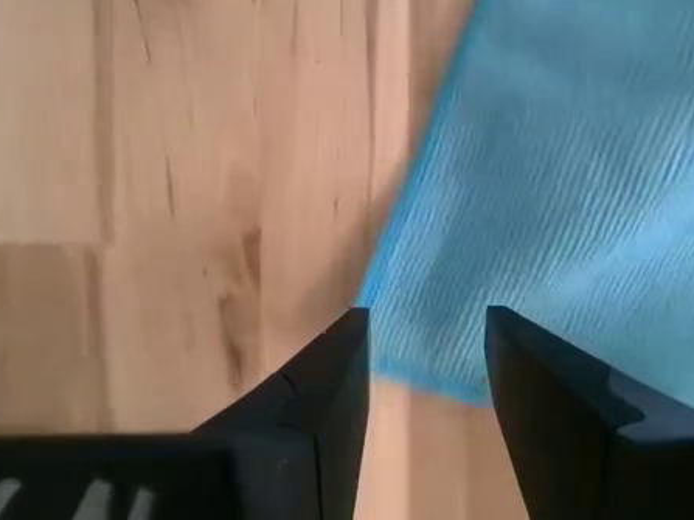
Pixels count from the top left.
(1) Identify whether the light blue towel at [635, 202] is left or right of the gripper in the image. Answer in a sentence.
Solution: To bring the tool in line with the light blue towel at [635, 202], nudge it right.
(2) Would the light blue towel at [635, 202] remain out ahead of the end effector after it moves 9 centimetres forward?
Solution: no
